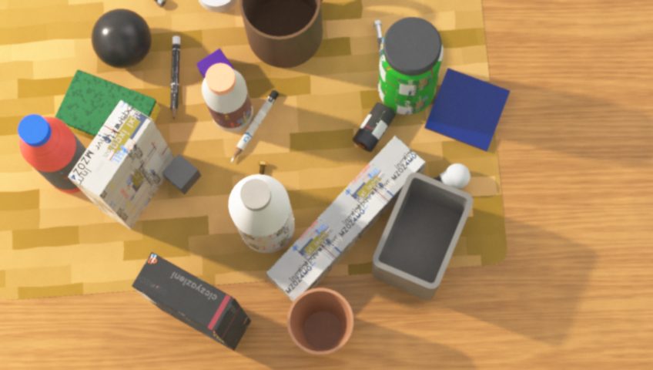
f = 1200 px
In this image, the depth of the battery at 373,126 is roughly 131 cm.
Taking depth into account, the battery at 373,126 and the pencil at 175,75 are 23 cm apart.
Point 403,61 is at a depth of 120 cm.
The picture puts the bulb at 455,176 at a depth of 130 cm.
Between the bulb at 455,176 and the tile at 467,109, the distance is 9 cm.
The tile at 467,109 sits 134 cm from the camera.
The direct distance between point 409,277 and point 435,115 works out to 21 cm.
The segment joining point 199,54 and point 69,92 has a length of 15 cm.
